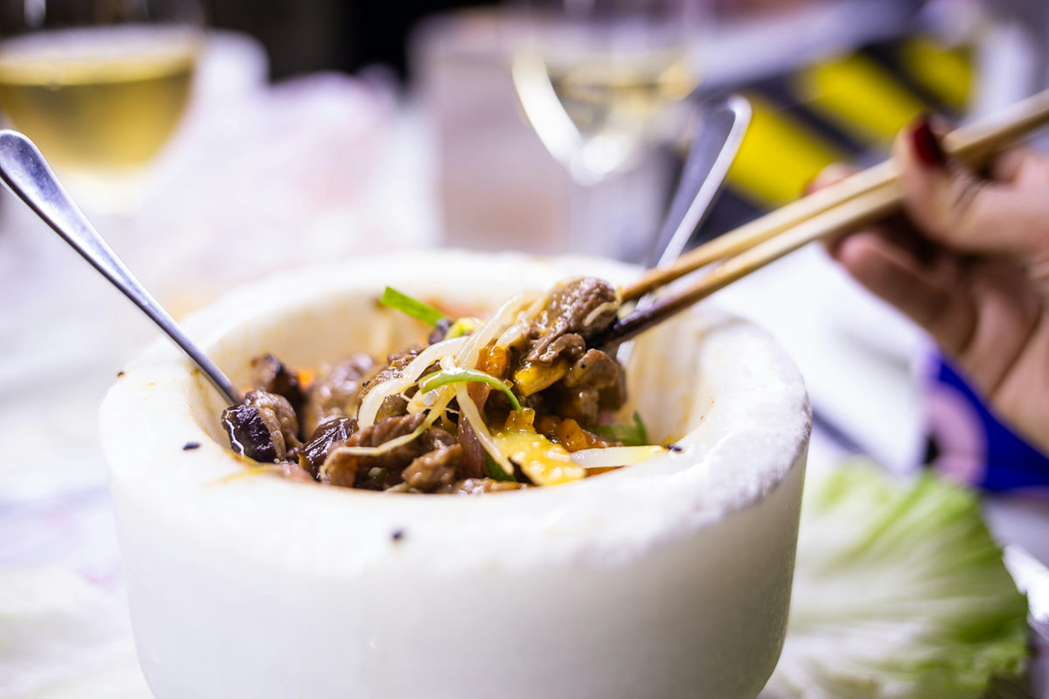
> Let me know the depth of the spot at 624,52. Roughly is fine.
~0.57 m
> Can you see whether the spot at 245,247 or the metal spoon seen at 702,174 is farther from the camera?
the spot at 245,247
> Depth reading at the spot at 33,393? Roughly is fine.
~0.53 m
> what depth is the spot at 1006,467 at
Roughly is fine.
~0.48 m
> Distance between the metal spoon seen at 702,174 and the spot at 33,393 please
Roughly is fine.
~0.30 m
